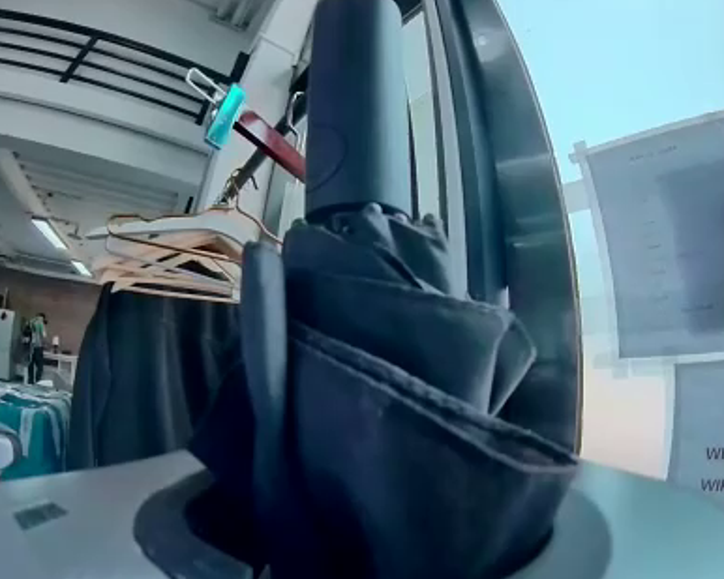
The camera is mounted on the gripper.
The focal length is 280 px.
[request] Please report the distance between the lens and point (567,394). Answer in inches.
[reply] ~11.9 inches.
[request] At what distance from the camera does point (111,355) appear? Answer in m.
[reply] ~0.491 meters.
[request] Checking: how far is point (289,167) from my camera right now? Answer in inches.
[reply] ~12.7 inches.
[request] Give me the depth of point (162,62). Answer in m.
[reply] ~1.888 meters.
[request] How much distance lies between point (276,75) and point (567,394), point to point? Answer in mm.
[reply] ~1767 millimeters.
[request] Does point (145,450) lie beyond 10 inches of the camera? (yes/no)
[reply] Yes.
